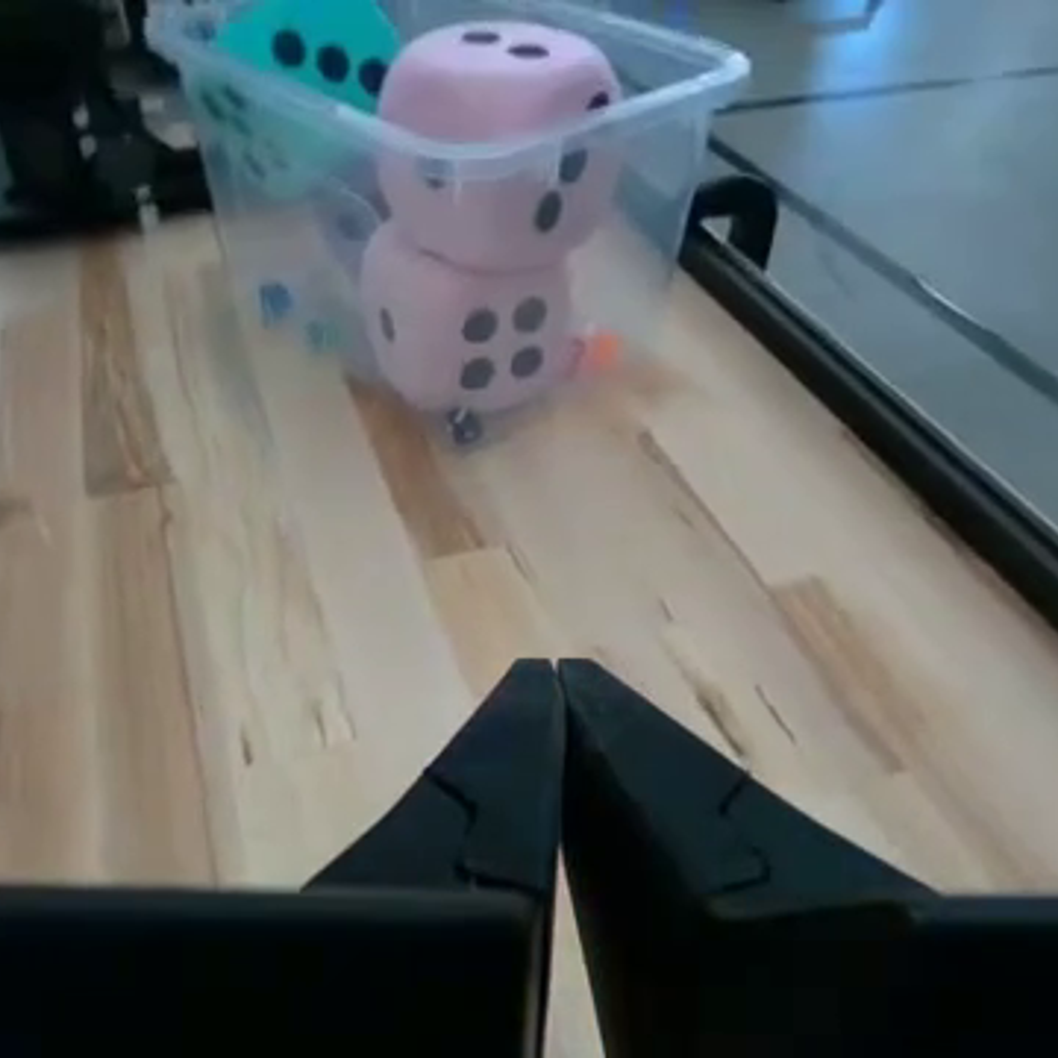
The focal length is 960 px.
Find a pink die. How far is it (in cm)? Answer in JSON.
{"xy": [468, 327], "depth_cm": 42.8}
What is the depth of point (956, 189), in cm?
274.2
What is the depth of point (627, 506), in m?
0.425
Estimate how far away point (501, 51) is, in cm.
37.5
